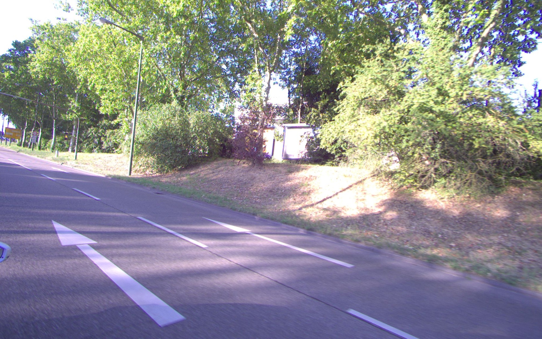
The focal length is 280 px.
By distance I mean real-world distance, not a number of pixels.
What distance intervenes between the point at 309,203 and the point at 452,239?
213 inches

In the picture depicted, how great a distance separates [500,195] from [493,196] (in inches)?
13.0

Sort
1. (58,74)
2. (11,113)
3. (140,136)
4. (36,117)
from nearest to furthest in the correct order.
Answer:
(140,136) → (58,74) → (36,117) → (11,113)

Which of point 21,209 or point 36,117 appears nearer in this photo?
point 21,209

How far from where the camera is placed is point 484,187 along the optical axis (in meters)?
10.3

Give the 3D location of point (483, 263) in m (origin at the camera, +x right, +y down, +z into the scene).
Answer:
(4.96, 1.95, 6.54)

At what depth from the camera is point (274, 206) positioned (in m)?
11.7

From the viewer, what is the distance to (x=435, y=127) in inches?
334

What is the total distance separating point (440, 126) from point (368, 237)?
3880mm

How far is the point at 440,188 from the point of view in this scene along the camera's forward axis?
35.1ft

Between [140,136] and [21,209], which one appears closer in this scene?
[21,209]

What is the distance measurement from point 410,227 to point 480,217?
2.28 meters

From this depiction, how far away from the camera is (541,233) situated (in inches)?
308

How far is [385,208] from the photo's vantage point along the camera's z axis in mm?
10443

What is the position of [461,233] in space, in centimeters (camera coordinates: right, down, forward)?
(563, 162, 828)

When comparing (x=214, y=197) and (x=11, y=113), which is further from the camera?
(x=11, y=113)

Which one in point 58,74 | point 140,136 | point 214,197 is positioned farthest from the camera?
point 58,74

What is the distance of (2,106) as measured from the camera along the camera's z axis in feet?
237

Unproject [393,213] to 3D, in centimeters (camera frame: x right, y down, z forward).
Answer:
(433, 126, 998)

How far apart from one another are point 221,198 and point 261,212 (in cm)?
328

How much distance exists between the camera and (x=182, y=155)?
20706mm

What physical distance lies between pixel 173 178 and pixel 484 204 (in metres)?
17.3

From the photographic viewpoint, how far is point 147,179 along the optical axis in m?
19.3
